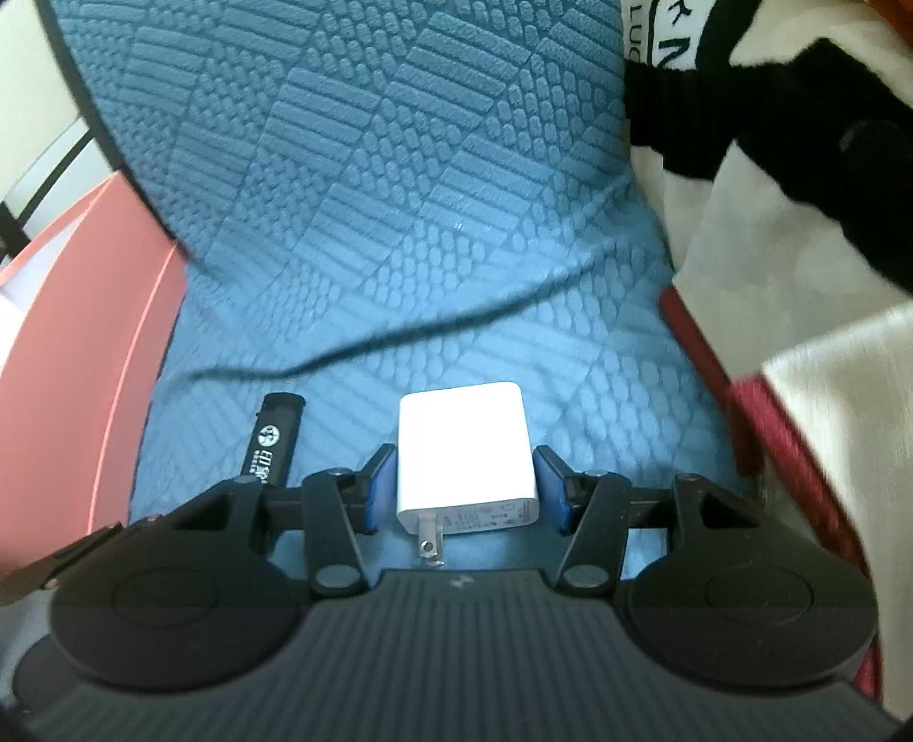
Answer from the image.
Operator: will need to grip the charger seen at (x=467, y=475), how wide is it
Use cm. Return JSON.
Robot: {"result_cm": 4.1}
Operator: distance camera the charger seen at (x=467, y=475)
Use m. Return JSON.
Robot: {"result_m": 0.121}
